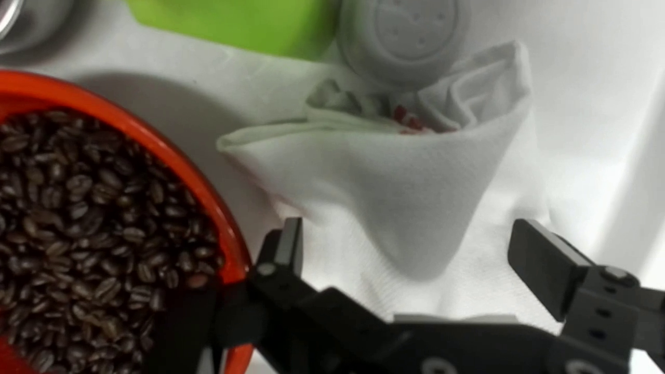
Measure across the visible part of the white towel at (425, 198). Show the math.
Real span ≈ 11.6 cm
Opposite edges: (282, 216), (540, 184)
Span in the image = √((540 - 282)² + (216 - 184)²) = 260 px
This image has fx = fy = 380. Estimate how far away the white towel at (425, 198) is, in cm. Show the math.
Distance from the camera = focal length · real span / span in the image = 380 · 11.6 / 260 = 17.0 cm
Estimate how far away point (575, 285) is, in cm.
12.3
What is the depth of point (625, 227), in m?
0.17
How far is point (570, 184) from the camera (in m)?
0.18
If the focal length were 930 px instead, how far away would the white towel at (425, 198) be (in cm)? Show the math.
Distance from the camera = focal length · real span / span in the image = 930 · 11.6 / 260 = 41.5 cm
